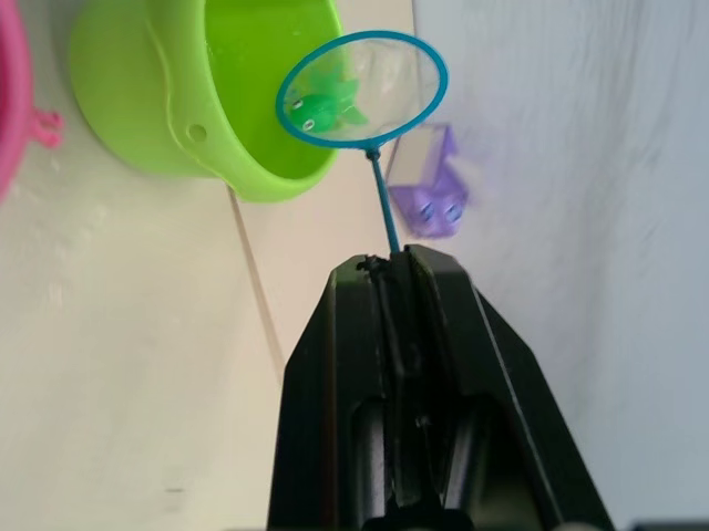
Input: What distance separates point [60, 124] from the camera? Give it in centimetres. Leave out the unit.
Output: 18.8
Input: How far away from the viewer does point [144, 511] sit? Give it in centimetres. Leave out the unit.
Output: 23.3
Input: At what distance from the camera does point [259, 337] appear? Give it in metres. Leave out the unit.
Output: 0.326
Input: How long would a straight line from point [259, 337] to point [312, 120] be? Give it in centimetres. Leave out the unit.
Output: 18.3
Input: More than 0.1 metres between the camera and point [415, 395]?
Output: no
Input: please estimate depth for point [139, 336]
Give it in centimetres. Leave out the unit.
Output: 23.7
